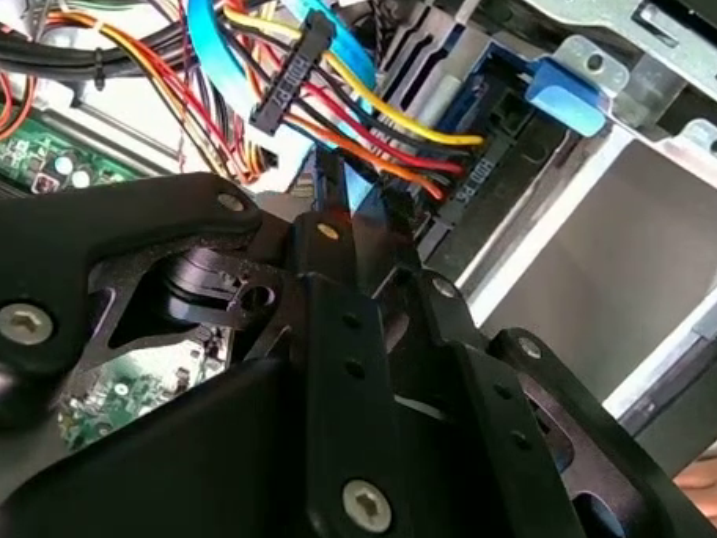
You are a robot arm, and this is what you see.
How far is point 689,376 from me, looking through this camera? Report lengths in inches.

6.3 in from the camera.

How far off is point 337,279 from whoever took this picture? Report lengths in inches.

It's about 4.3 in away.

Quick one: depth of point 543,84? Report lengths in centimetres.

Roughly 13.5 cm.

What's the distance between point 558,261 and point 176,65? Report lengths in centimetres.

The distance is about 16.9 cm.

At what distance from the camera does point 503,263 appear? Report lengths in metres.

0.164 m from the camera.

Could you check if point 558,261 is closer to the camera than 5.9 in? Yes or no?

no

